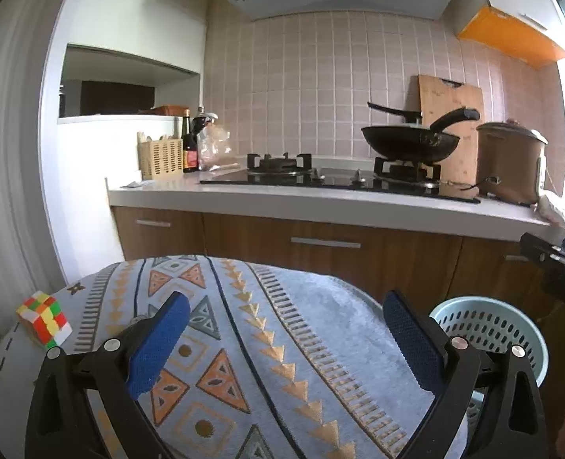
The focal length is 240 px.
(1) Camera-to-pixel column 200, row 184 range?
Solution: 61.5 cm
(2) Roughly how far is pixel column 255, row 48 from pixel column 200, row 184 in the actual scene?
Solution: 77.6 cm
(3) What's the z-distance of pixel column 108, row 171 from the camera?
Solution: 62.5 cm
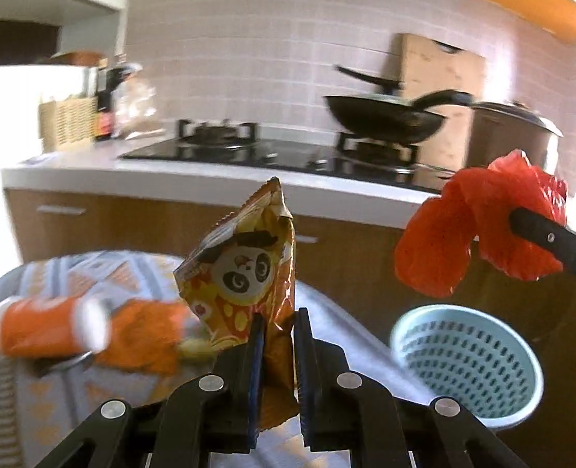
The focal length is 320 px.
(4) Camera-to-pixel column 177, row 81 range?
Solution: 97.8 cm
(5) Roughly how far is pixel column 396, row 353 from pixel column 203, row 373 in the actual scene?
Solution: 26.8 cm
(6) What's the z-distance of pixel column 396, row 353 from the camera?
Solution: 40.0 cm
